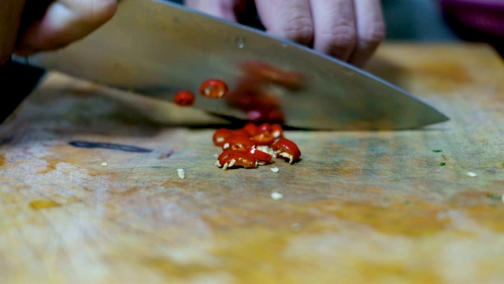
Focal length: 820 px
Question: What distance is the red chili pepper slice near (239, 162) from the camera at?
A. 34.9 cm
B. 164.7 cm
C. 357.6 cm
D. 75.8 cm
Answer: A

